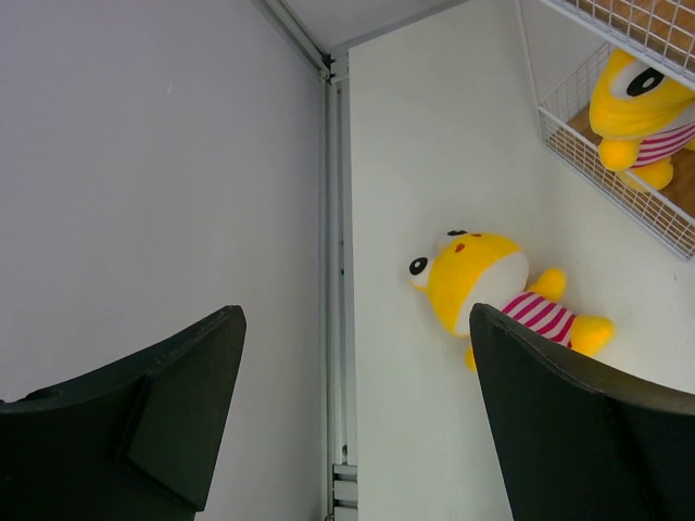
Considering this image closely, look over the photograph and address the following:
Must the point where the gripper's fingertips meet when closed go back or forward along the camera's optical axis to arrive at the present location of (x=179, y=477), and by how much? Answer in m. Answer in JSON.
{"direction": "back", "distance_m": 0.053}

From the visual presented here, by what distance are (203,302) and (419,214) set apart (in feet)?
0.938

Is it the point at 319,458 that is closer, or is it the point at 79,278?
the point at 79,278

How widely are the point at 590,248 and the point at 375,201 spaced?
271mm

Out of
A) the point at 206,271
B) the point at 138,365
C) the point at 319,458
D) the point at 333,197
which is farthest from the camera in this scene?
the point at 333,197

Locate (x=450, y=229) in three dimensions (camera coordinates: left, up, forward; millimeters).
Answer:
(-120, 39, 526)

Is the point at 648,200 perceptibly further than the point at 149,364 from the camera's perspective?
Yes

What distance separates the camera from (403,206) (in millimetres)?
565

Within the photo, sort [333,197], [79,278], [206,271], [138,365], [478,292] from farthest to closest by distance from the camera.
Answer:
1. [333,197]
2. [206,271]
3. [478,292]
4. [79,278]
5. [138,365]

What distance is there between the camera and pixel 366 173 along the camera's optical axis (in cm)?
60.7

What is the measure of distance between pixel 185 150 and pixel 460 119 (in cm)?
34.6

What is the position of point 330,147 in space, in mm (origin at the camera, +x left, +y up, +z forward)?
(36, 182, 678)

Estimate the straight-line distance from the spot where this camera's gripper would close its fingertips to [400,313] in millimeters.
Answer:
387

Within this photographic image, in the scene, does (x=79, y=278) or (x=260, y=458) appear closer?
(x=79, y=278)

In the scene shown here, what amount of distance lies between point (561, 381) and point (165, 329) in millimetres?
376

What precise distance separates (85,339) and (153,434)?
0.291 m

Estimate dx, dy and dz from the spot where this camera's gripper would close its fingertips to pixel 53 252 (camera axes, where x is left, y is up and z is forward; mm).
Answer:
(223, 26, 162)

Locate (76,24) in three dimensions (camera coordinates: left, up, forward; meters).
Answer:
(0.233, 0.199, 0.353)

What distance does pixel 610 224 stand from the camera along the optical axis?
444 millimetres

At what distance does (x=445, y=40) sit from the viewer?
1.973 feet

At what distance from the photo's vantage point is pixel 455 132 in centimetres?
55.7

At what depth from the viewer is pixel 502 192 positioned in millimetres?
507

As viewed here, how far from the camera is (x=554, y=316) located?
0.401 m

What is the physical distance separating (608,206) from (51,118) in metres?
0.524

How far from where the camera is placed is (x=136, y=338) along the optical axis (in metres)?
0.361

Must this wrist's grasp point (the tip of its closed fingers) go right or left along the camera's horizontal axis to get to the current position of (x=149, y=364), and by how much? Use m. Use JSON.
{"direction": "left", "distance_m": 0.045}

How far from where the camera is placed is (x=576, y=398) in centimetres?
7.6
